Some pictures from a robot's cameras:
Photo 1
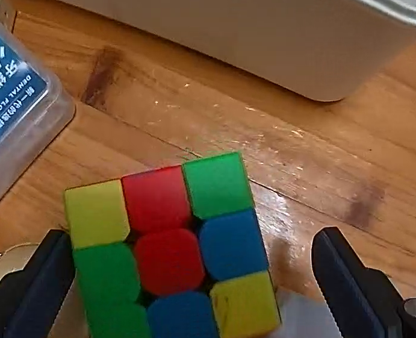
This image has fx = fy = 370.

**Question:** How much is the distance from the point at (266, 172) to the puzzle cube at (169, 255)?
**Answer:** around 7.1 centimeters

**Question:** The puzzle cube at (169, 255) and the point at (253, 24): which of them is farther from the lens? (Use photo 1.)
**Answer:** the point at (253, 24)

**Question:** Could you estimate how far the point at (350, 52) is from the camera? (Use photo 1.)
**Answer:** around 11.1 centimeters

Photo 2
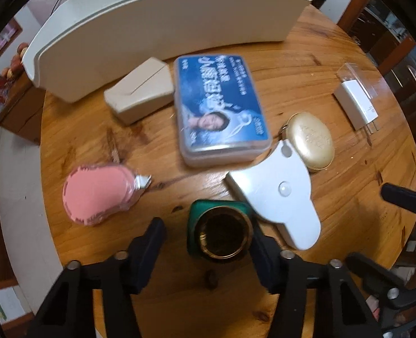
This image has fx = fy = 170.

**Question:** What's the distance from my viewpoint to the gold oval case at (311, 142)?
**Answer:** around 11.6 centimeters

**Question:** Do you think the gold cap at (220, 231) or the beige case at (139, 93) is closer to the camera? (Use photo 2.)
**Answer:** the gold cap

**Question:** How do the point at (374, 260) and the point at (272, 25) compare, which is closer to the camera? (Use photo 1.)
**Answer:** the point at (272, 25)

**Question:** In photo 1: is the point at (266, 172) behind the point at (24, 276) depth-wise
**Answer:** yes

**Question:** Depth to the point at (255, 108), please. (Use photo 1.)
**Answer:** around 16.1 centimeters

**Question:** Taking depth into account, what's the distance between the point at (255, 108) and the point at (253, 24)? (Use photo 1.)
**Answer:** around 4.7 centimeters

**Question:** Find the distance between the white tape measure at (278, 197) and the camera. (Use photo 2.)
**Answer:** around 9.9 centimeters

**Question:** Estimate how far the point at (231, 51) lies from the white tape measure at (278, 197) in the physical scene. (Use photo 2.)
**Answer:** around 15.3 centimeters

